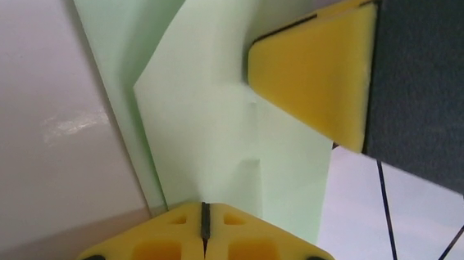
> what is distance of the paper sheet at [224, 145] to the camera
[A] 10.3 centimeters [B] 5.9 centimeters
A
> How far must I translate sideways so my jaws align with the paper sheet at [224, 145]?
Right by 0.6 centimeters.
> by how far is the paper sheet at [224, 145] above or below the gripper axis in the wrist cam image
Up by 1.4 centimeters.
